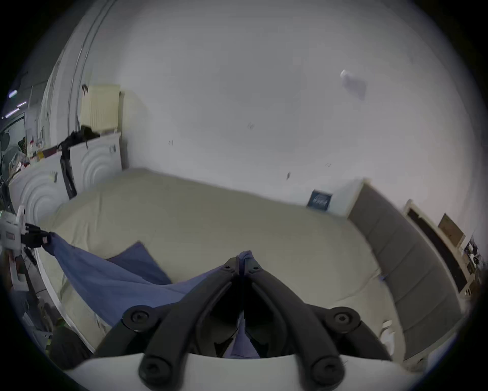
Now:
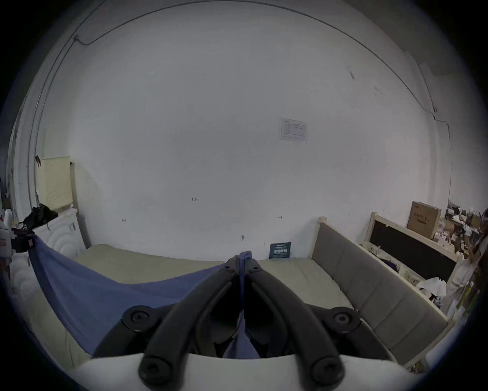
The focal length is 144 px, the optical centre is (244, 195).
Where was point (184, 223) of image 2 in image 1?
[233, 149]
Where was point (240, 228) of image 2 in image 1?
[287, 165]
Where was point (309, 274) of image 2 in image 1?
[345, 228]
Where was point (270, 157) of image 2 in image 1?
[328, 103]
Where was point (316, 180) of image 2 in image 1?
[368, 138]
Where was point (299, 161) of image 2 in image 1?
[354, 115]
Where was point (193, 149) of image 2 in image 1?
[254, 81]
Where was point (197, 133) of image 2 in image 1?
[260, 68]
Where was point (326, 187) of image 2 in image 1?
[376, 150]
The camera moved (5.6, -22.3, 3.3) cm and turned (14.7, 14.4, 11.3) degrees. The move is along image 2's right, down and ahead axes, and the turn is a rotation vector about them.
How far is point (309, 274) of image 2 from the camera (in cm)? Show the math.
Same point in image 1: (345, 228)
Lens distortion: too large to triangulate
Depth ≈ 84.3 cm
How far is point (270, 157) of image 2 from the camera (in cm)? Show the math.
Same point in image 1: (328, 103)
Lens distortion: too large to triangulate
Depth ≈ 95.4 cm
